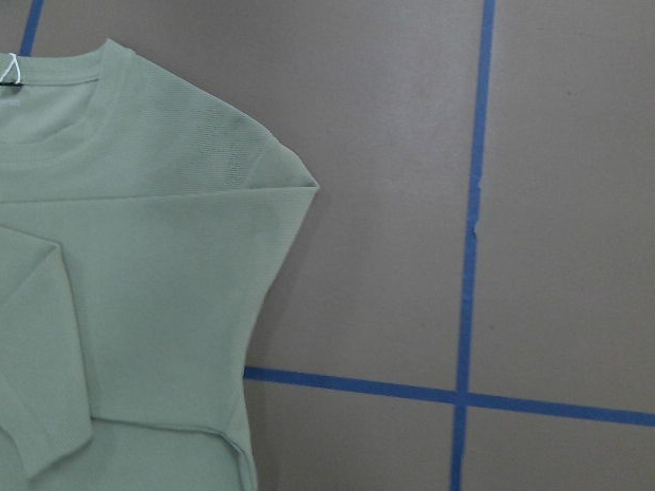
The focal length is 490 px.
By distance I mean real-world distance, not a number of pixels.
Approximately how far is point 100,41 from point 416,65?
0.860 feet

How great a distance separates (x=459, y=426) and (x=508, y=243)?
0.14 meters

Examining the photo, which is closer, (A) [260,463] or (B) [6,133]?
(A) [260,463]

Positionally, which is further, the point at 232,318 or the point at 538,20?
the point at 538,20

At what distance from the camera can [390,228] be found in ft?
1.24

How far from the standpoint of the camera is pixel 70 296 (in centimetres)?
35.7

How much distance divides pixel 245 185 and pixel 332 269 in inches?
3.72

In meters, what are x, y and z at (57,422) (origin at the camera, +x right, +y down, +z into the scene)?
(-0.187, 0.123, 0.338)

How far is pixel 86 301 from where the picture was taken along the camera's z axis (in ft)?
1.17

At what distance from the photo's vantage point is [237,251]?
37.0 cm

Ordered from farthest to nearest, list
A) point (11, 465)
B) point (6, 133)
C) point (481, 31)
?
point (481, 31) > point (6, 133) > point (11, 465)

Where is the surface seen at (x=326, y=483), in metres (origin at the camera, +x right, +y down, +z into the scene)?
(0.000, 0.165, 0.340)

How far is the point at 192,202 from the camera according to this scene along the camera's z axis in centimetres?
37.6

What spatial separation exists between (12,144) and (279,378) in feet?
0.91

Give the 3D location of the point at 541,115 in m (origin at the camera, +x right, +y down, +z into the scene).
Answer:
(0.177, -0.108, 0.404)

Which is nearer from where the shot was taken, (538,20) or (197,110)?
(197,110)

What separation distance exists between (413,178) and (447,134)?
0.157 feet

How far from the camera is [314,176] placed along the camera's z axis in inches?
15.14

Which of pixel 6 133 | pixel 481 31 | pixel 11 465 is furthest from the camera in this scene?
pixel 481 31

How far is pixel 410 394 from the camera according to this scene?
35.5cm

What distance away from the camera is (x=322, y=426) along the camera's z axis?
0.35 metres

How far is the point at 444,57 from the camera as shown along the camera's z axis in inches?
16.18

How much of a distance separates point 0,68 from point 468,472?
47.7cm
